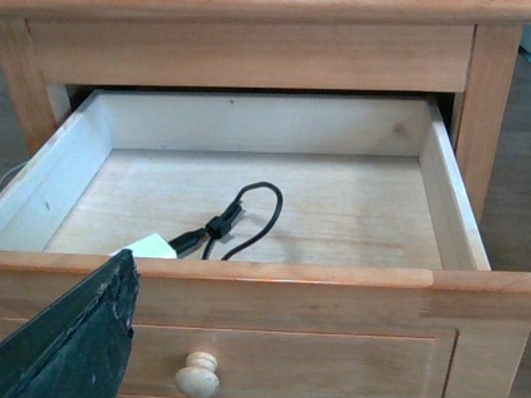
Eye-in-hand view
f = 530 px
1. to reach the round pale knob near 199,376 the gripper should move how much each direction in its frame
Shift 6.5 cm left, 19.1 cm down and 11.5 cm forward.
